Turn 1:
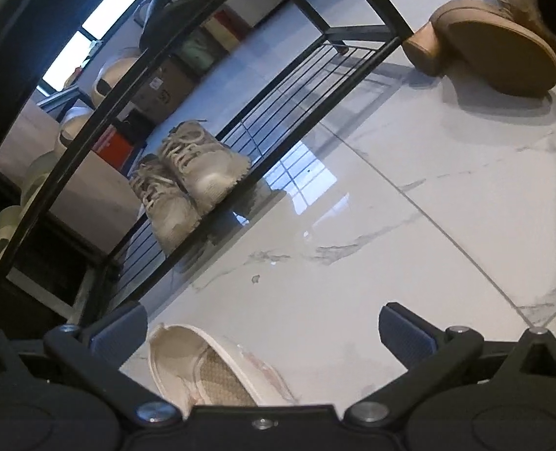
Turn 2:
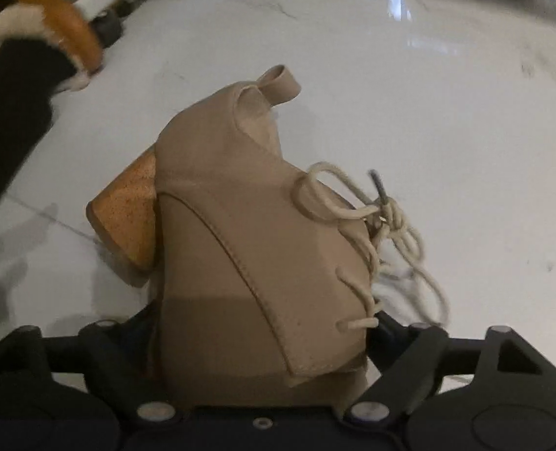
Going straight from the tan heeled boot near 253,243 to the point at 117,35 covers 37.2 centimetres.
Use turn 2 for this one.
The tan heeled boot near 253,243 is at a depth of 10.6 centimetres.
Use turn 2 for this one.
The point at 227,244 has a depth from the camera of 10.6 centimetres.
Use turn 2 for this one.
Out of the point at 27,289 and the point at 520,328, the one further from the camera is the point at 27,289.
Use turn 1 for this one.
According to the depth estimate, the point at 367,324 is 25.8 centimetres from the camera.
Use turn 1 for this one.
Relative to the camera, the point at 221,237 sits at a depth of 54.3 centimetres.
